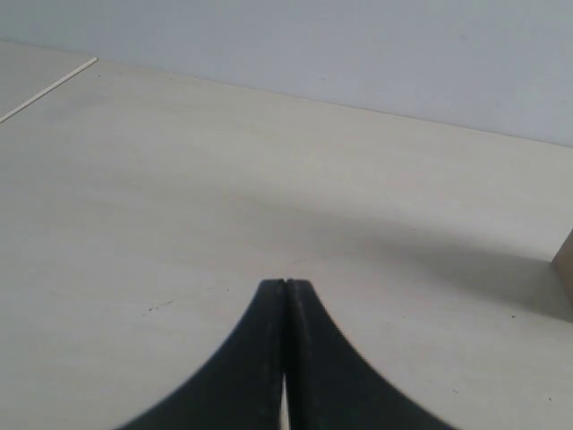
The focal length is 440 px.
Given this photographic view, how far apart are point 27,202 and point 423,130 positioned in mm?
494

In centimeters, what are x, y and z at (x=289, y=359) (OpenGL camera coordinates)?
(0.1, -3.7, -9.9)

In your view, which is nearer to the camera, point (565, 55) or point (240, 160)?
point (240, 160)

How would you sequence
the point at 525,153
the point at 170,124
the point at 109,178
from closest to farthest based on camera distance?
the point at 109,178
the point at 170,124
the point at 525,153

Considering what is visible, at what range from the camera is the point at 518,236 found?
45.1 centimetres

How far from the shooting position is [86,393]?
267 millimetres

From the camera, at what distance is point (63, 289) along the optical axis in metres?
0.326

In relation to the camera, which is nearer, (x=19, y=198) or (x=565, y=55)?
(x=19, y=198)

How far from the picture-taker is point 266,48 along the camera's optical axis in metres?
0.634

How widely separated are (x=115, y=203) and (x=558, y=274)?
41.4 centimetres

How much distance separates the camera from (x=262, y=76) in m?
0.659

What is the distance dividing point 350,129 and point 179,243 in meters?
0.313

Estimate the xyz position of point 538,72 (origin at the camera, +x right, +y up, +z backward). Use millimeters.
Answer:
(339, 164, -595)

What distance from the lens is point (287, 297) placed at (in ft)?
0.337

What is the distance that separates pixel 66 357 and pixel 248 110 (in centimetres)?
40.2

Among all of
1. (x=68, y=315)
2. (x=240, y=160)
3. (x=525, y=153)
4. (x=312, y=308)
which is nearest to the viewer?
(x=312, y=308)

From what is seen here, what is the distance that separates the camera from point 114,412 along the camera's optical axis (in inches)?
10.23

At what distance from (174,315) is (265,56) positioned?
17.12 inches

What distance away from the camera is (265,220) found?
16.48 inches

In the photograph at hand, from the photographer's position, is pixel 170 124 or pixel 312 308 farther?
pixel 170 124

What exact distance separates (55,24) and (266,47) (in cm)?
32.0

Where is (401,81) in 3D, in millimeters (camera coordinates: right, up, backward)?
(166, 161, -631)

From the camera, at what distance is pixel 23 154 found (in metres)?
0.456
